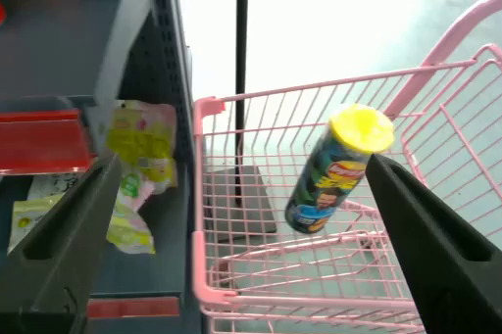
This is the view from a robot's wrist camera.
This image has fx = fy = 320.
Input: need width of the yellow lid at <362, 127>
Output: 5.9 cm
